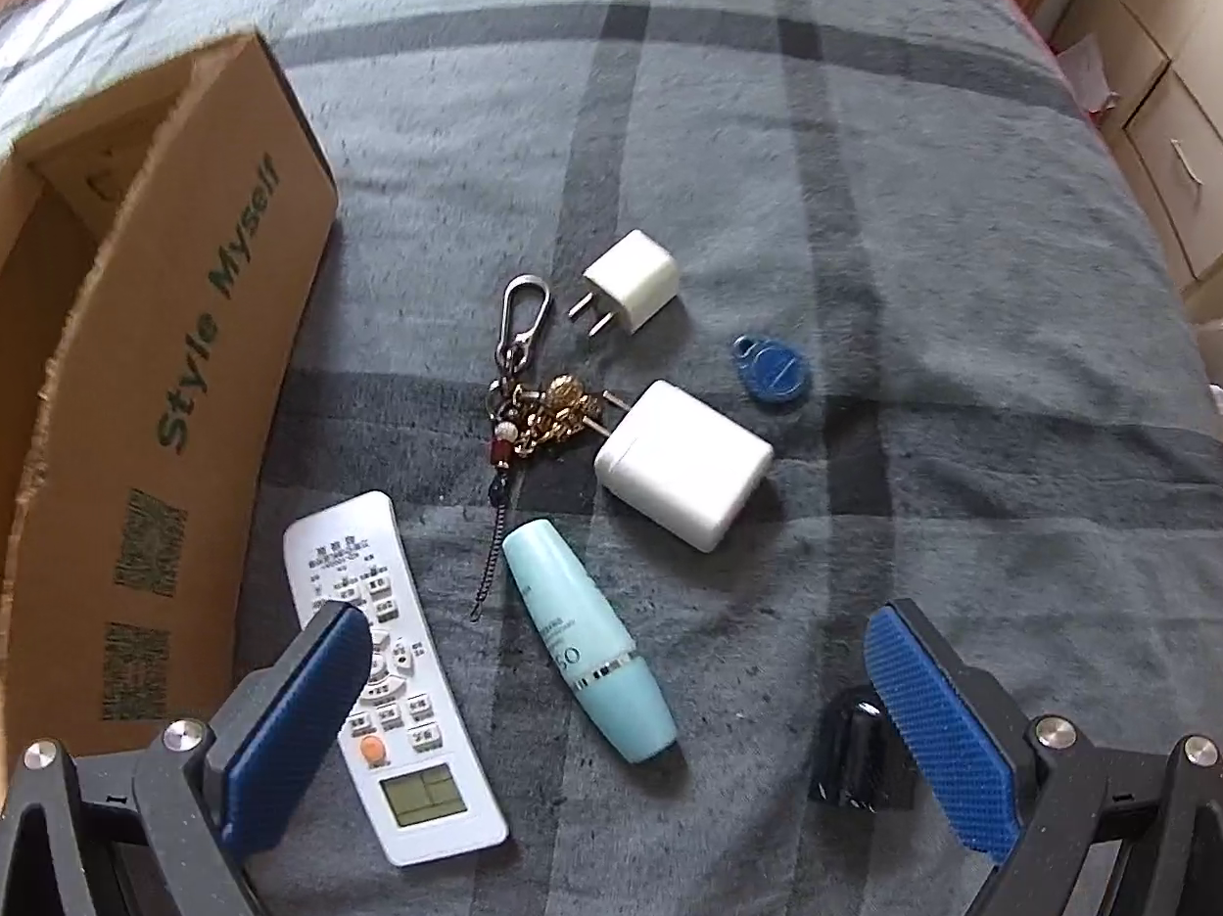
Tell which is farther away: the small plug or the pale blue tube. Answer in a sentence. Of the small plug and the pale blue tube, the more distant from the viewpoint is the small plug.
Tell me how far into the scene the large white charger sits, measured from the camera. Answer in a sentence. The estimated depth of the large white charger from the camera is 8.0in.
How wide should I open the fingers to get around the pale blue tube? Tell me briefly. Measured across, the pale blue tube comes to 1.0in.
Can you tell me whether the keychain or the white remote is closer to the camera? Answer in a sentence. In the depth comparison of the keychain and the white remote, the closer one is the white remote.
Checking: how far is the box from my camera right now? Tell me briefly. Measured from the camera, the box is 6.6in away.
